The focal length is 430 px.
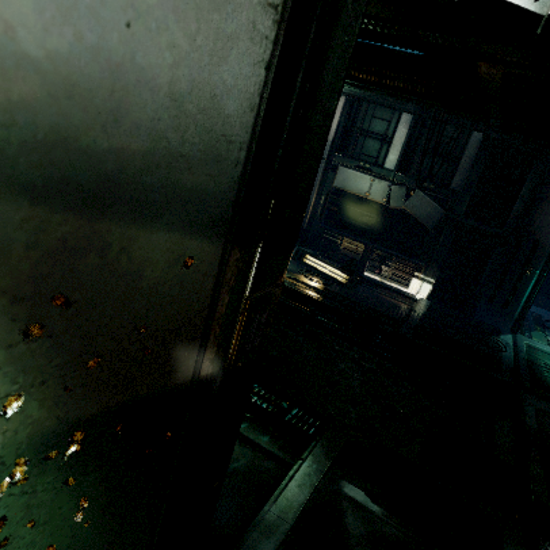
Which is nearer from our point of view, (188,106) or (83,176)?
(83,176)

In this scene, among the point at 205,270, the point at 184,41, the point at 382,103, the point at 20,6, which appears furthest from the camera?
the point at 382,103

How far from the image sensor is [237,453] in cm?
456

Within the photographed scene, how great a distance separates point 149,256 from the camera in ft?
3.14

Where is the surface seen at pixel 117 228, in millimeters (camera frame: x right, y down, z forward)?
(-300, -90, 841)

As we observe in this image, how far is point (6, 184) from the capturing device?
627 millimetres

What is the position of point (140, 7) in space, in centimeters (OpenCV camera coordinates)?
(-21, -42, 70)

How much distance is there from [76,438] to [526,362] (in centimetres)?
1012

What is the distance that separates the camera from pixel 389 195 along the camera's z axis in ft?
38.2

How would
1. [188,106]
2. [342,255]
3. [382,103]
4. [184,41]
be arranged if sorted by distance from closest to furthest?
[184,41] → [188,106] → [382,103] → [342,255]

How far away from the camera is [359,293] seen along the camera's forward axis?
34.8ft

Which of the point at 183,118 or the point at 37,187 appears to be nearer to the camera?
the point at 37,187

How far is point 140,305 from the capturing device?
0.99 metres

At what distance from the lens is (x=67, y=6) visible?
0.60 meters

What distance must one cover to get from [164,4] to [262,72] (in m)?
0.35

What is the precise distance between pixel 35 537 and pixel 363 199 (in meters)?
11.8

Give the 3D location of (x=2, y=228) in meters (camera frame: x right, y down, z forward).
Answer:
(-0.40, -0.07, 0.65)

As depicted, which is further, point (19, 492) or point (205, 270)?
point (205, 270)

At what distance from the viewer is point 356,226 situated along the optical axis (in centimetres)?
1216

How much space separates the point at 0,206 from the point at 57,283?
18cm

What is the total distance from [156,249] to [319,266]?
401 inches

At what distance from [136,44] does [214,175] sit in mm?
364

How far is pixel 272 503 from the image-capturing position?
13.0 feet
